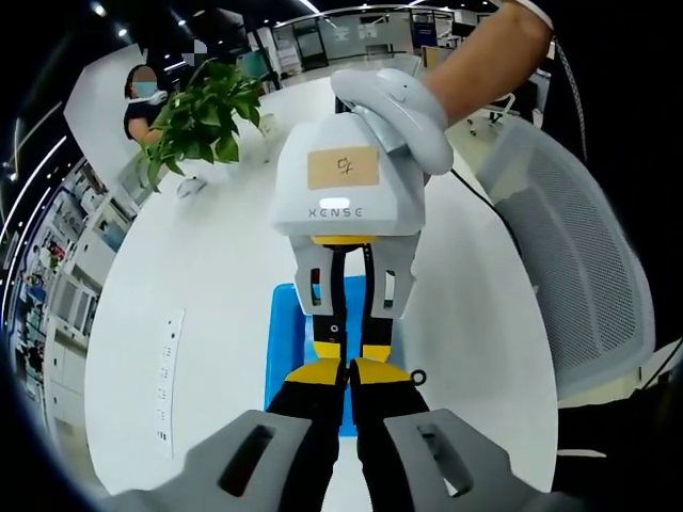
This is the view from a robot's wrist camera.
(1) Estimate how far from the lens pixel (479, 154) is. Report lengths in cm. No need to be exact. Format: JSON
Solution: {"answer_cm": 154}
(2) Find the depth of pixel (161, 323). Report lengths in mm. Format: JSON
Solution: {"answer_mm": 321}
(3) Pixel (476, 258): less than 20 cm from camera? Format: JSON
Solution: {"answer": false}
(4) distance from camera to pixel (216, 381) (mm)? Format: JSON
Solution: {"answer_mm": 249}
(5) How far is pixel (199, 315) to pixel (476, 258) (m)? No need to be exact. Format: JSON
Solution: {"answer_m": 0.45}
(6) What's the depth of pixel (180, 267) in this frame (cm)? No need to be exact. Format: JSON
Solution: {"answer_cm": 40}
